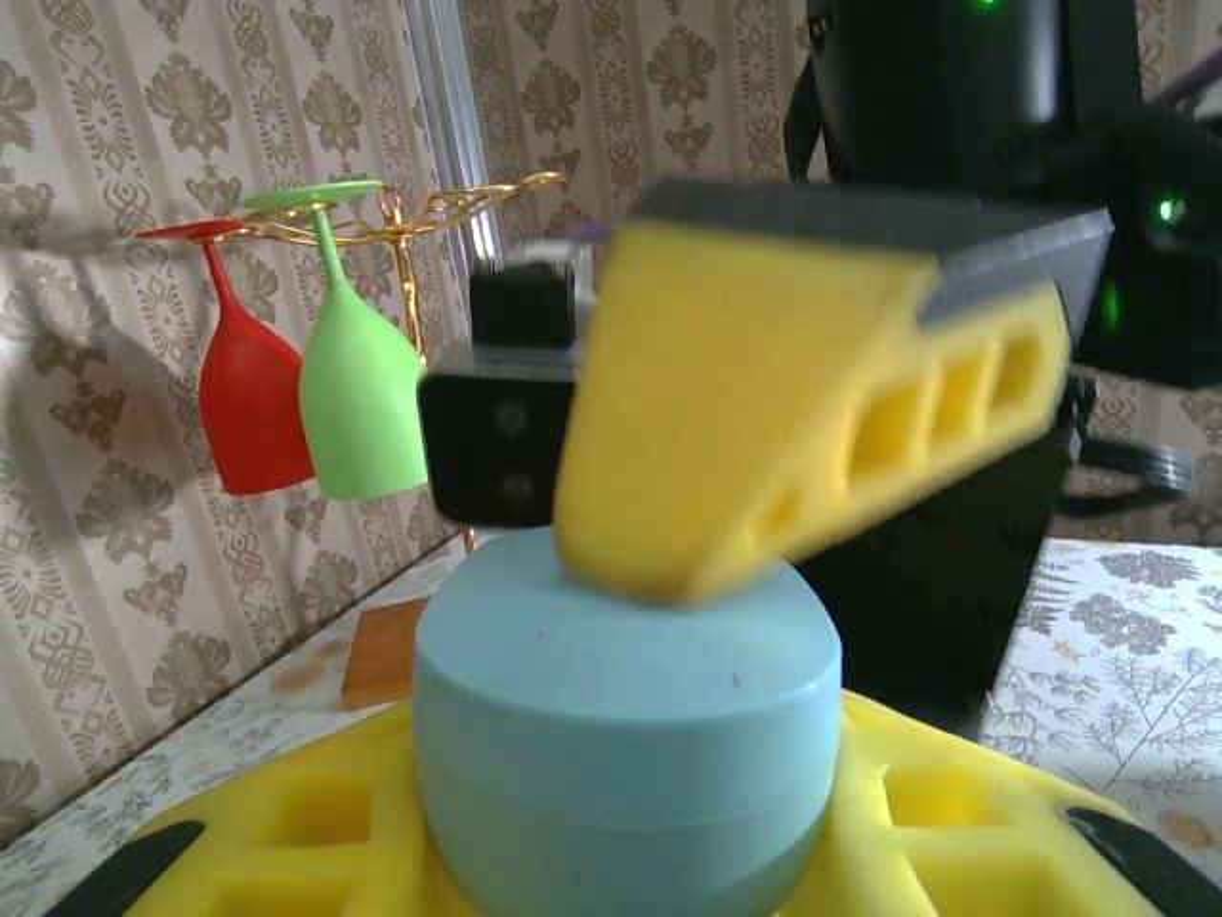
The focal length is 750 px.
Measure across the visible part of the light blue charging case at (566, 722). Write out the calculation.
Physical size ≈ 3.6 cm
Edge pixels: (415, 722), (839, 722)
Size in the image = 839 - 415 = 424 px
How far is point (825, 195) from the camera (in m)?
0.090
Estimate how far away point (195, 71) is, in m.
0.561
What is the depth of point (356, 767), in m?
0.072
